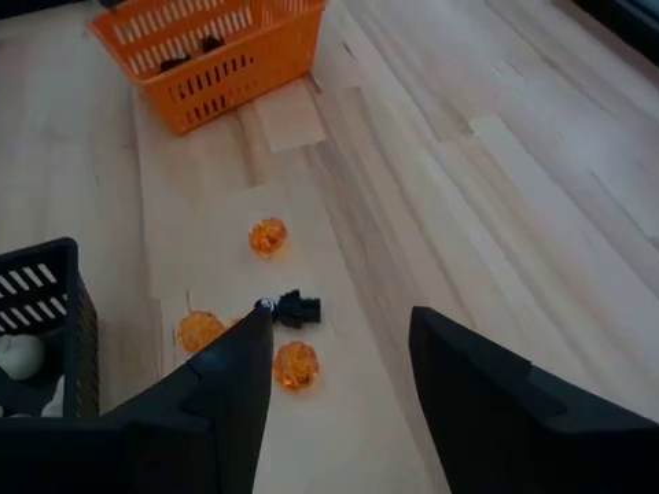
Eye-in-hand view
(1) how far between the spot at pixel (260, 389) and the spot at pixel (37, 382)
1. 0.195 m 2. 0.124 m 3. 0.308 m
Solution: 1
(2) Can you tell if the spot at pixel (349, 404) is closer to the camera than the spot at pixel (334, 146)?
1. Yes 2. No
Solution: 1
(3) Let me know the depth of the spot at pixel (493, 196).
1. 0.603 m 2. 0.132 m 3. 0.282 m 4. 1.290 m
Solution: 3
(4) How far from the camera would you say the spot at pixel (242, 253) is?
1. 0.123 m 2. 0.264 m
Solution: 2
(5) how much deeper in the frame is the spot at pixel (37, 382) than the spot at pixel (260, 389)
1. 0.264 m 2. 0.187 m 3. 0.132 m
Solution: 3
(6) Roughly how far is the spot at pixel (391, 107) from the spot at pixel (334, 146) in the actual scene?
1. 0.021 m 2. 0.013 m 3. 0.035 m 4. 0.058 m
Solution: 4
(7) How far is the spot at pixel (391, 107) from me, looking through this camera?
1. 0.336 m 2. 1.088 m 3. 0.604 m
Solution: 1
(8) Taking depth into account, what's the distance between the spot at pixel (242, 253) and the spot at pixel (349, 404)?
1. 0.107 m 2. 0.363 m 3. 0.058 m 4. 0.197 m
Solution: 1
